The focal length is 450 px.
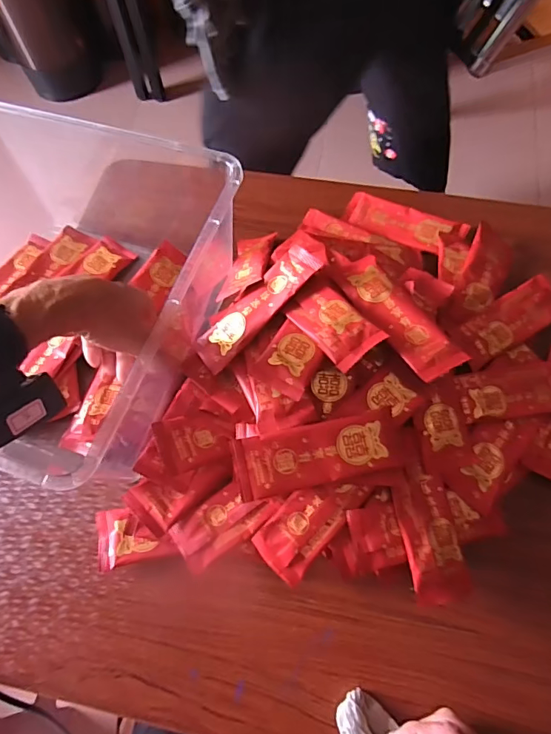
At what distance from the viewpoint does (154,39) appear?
126.8 cm

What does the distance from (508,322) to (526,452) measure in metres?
0.126

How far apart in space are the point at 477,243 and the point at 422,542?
30.9 cm

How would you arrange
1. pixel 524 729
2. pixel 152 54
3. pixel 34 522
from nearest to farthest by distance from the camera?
pixel 524 729 < pixel 34 522 < pixel 152 54

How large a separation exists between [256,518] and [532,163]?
1.343m

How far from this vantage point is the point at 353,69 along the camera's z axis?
2.327ft

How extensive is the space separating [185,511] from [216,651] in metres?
0.112

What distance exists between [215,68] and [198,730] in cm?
74.5

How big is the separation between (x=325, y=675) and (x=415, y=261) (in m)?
0.396

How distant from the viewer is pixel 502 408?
399 millimetres

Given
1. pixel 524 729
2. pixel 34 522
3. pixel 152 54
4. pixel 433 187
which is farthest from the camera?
pixel 152 54

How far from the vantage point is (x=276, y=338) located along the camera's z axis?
1.259ft

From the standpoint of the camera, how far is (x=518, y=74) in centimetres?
148.3

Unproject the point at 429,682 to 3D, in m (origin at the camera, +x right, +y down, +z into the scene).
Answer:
(0.120, 0.247, 0.355)

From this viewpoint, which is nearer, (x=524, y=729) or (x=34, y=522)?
(x=524, y=729)

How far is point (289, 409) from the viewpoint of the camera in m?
0.369

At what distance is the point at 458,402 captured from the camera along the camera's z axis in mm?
398

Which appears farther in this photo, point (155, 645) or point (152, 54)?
point (152, 54)

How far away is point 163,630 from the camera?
37.2cm

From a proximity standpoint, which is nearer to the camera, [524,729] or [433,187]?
[524,729]

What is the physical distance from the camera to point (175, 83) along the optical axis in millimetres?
1376

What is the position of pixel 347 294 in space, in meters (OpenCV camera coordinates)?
(0.064, -0.064, 0.401)

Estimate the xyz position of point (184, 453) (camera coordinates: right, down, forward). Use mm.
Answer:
(-77, 74, 385)
